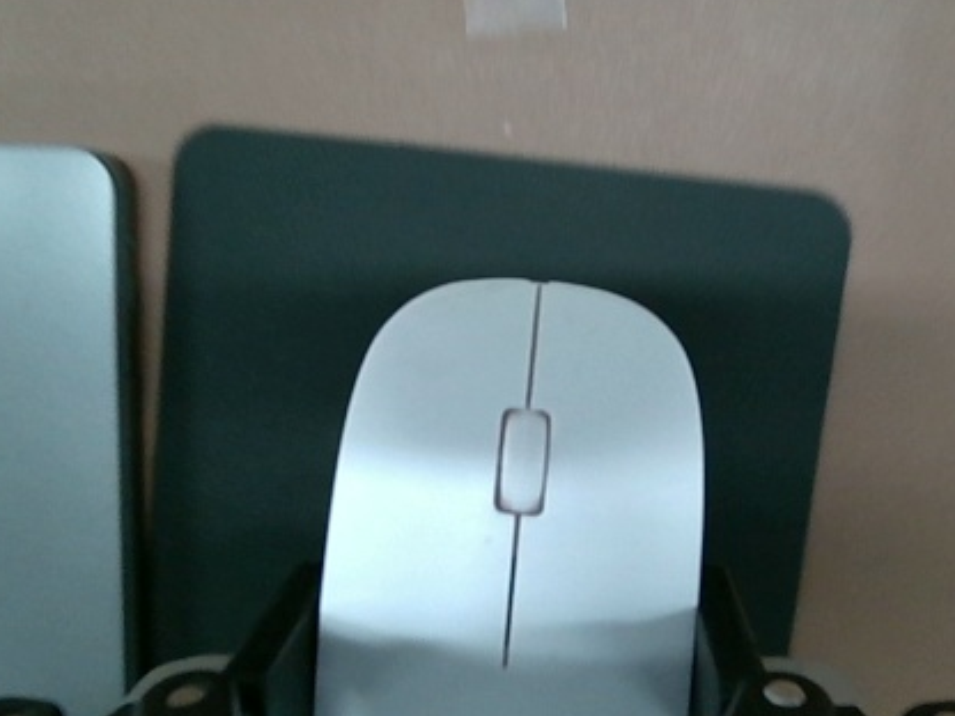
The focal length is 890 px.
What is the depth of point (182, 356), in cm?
21.2
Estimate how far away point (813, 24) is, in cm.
19.8
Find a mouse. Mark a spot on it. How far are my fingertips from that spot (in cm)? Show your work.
Where the fingertips would meet: pixel (509, 607), depth ≈ 16.4 cm
Mouse: pixel (508, 595), depth ≈ 14.0 cm
Forward = object depth - fingertip depth = 14.0 - 16.4 = -2.4 cm
Right of the fingertips ≈ 0.1 cm
Down from the fingertips ≈ -1.1 cm
Straight-line distance = sqrt(forward^2 + right^2 + down^2) = sqrt((-2.4)^2 + 0.1^2 + (-1.1)^2) = 2.6 cm
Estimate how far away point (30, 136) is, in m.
0.208
